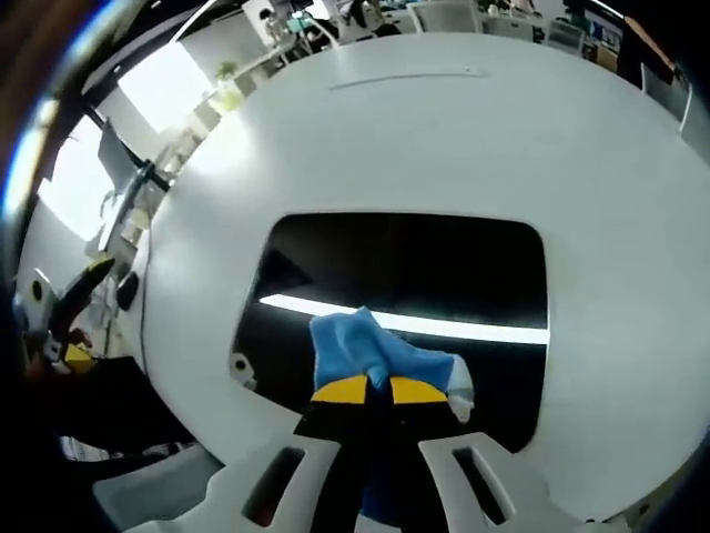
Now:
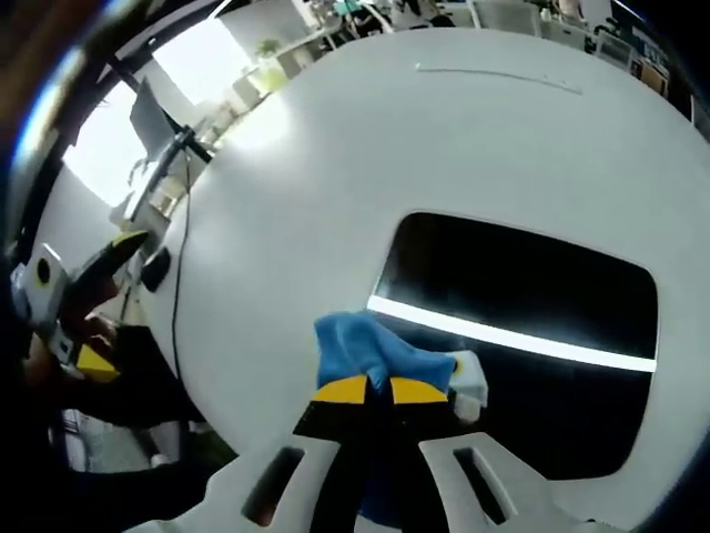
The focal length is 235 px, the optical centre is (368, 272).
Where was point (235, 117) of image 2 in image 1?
[198, 142]
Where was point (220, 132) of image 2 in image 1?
[184, 159]
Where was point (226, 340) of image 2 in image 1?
[174, 333]
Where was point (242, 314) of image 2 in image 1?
[183, 311]
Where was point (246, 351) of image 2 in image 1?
[185, 338]
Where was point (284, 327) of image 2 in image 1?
[206, 314]
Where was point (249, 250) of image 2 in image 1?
[188, 263]
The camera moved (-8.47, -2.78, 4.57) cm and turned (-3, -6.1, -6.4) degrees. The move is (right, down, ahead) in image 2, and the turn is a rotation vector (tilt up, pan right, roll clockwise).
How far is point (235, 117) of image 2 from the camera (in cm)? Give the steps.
Same point in image 1: (198, 142)
Lens distortion: too large to triangulate
Estimated depth ≈ 321.2 cm
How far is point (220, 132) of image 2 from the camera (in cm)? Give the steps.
Same point in image 1: (184, 159)
Lens distortion: too large to triangulate
Estimated depth ≈ 314.0 cm
